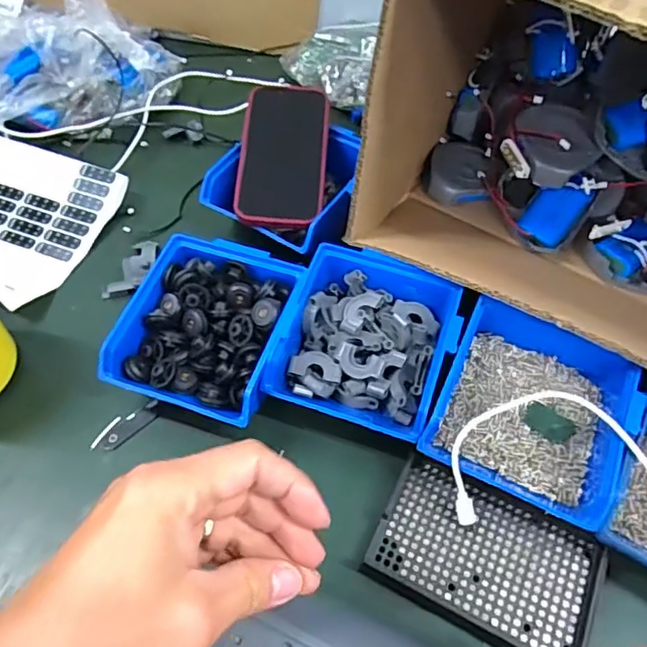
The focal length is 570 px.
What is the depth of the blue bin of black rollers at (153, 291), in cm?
44.2
